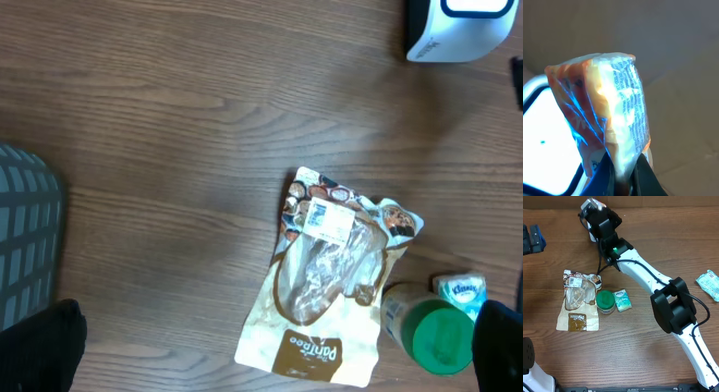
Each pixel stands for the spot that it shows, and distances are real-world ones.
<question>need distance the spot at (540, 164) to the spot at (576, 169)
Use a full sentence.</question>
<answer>In the real scene, the spot at (540, 164) and the spot at (576, 169) are separated by 30 millimetres, point to point.</answer>
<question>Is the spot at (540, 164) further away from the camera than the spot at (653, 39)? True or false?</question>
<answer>false</answer>
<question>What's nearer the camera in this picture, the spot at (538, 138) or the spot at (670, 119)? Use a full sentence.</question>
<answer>Depth-wise, of the spot at (538, 138) and the spot at (670, 119), the nearer is the spot at (538, 138).</answer>
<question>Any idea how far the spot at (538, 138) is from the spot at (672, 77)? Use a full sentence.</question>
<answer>The straight-line distance between the spot at (538, 138) and the spot at (672, 77) is 152 millimetres.</answer>
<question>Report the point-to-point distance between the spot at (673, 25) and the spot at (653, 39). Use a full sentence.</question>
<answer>In the real scene, the spot at (673, 25) and the spot at (653, 39) are separated by 25 millimetres, point to point.</answer>
